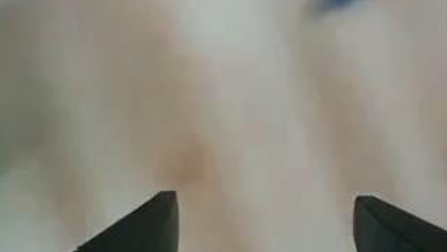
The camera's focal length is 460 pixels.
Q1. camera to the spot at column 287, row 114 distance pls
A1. 217 mm

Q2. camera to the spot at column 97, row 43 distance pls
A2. 208 mm

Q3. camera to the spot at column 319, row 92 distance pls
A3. 217 mm

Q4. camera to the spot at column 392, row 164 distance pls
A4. 224 mm

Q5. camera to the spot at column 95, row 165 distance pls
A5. 215 mm

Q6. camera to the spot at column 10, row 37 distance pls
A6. 205 mm

